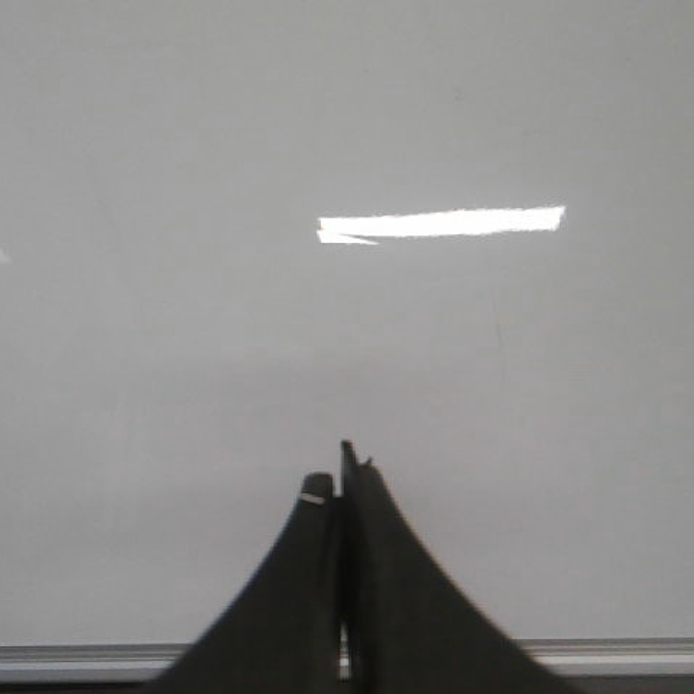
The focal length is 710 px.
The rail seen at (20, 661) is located thirteen inches from the end effector's fingertips.
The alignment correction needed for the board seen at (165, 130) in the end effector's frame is three inches left and two inches up.
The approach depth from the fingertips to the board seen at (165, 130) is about ten inches.
